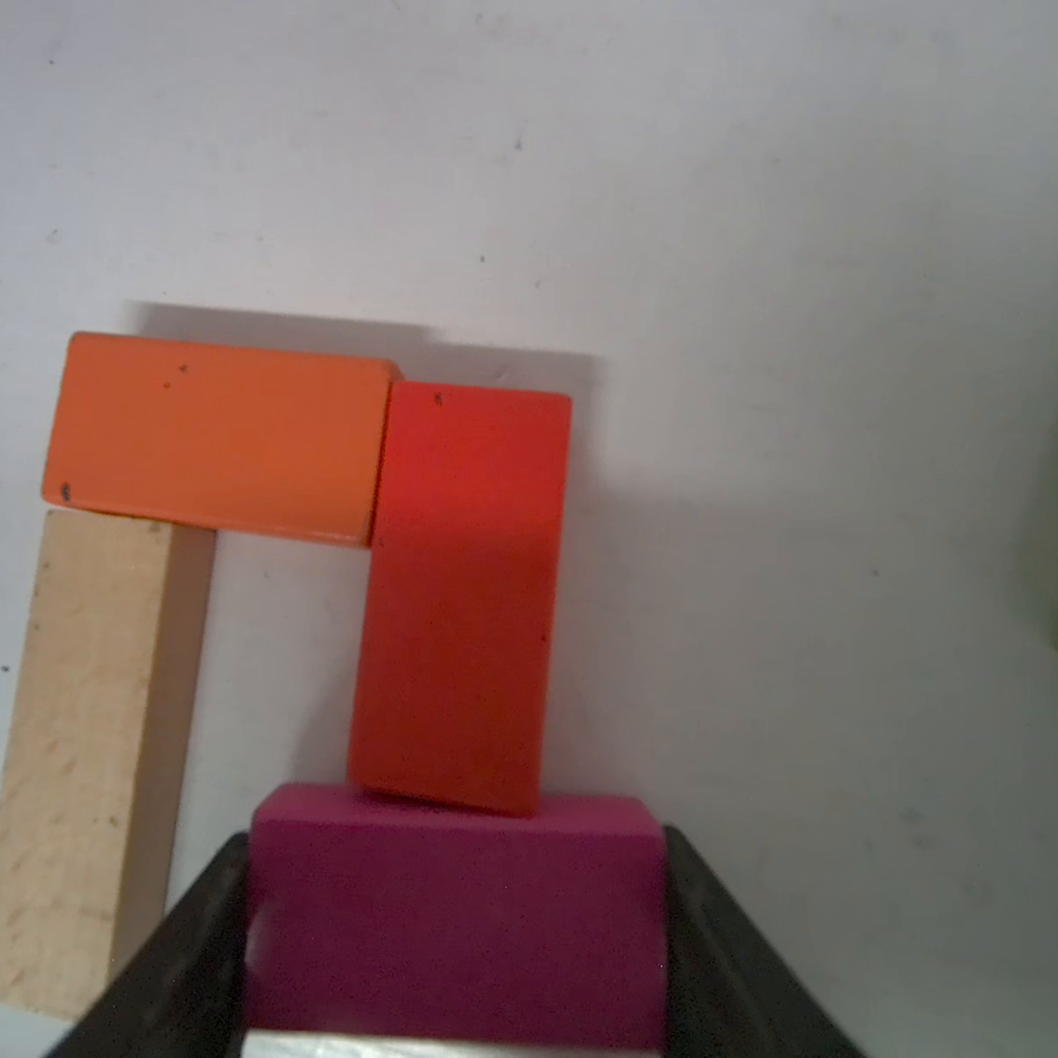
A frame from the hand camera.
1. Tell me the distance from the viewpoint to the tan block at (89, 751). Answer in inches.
Its depth is about 3.9 in.
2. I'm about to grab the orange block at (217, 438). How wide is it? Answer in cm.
I'd estimate 2.9 cm.
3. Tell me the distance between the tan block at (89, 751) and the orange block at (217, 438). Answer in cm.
Around 5.3 cm.
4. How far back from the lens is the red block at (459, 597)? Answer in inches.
It's about 3.6 in away.
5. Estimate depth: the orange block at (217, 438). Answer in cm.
Somewhere near 10.0 cm.
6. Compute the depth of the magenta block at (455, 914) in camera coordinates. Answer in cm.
The magenta block at (455, 914) sits about 8.1 cm away.
